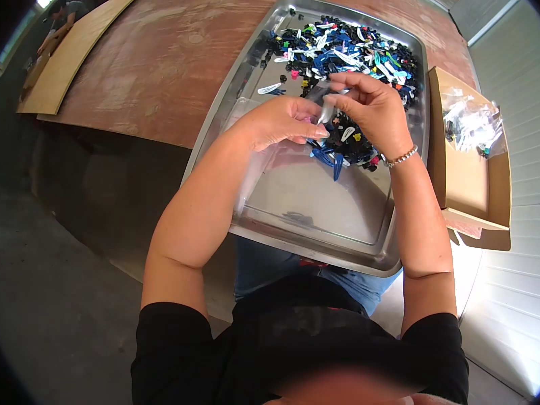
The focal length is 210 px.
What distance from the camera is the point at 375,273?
0.28 metres

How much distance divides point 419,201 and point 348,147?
159 millimetres

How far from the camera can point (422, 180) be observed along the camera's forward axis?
205 mm

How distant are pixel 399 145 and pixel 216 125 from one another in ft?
0.94

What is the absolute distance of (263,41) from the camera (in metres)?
0.36

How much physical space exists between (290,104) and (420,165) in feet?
0.63

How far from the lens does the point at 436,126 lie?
0.28 m

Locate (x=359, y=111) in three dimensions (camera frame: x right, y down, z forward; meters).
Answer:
(0.103, -0.106, 0.209)

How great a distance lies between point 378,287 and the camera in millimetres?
445

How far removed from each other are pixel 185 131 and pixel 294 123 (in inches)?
9.00

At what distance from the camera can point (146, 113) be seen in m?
0.38

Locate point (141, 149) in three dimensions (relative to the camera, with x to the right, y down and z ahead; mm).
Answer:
(-825, -334, 1107)

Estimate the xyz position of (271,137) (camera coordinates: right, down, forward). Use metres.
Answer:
(0.002, -0.084, 0.261)

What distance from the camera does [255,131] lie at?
25.1 centimetres

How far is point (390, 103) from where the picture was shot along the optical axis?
0.19m

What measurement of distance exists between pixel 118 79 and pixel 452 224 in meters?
0.94

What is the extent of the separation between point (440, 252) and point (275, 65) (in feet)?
1.48

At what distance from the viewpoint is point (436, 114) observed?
0.897ft
